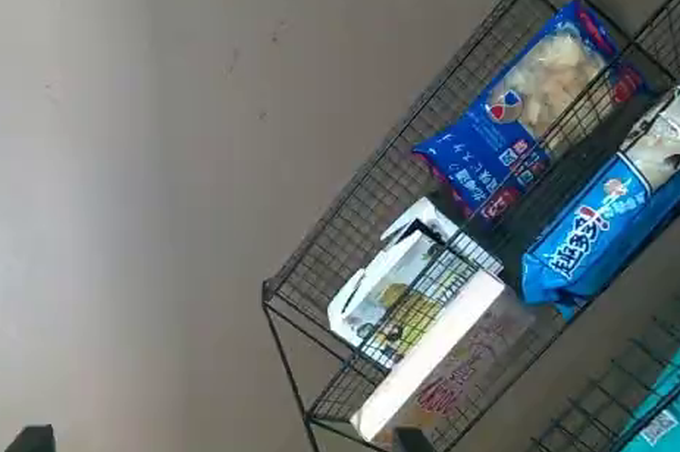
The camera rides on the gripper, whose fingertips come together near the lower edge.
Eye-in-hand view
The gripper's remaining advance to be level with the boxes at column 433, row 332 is twenty-five centimetres.
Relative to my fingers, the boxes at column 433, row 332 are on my right.
